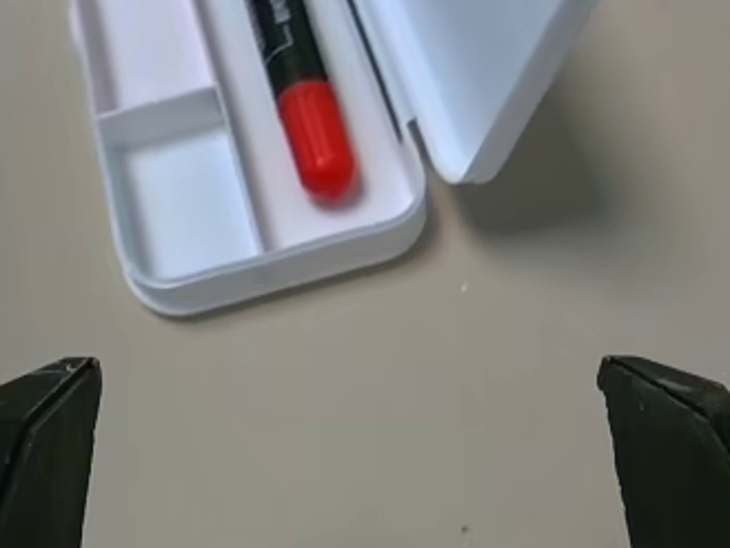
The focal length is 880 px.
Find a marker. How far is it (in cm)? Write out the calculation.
Pixel: (307, 100)
Edge pixels: (259, 45), (311, 28)
Size in the image = √((311 − 259)² + (45 − 28)²) = 55 px
Physical size ≈ 1.6 cm
Distance from the camera = focal length × physical size ÷ size in the image = 880 × 1.6 ÷ 55 = 25.6 cm
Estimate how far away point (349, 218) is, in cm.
23.9
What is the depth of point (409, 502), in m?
0.209
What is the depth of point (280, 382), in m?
0.226
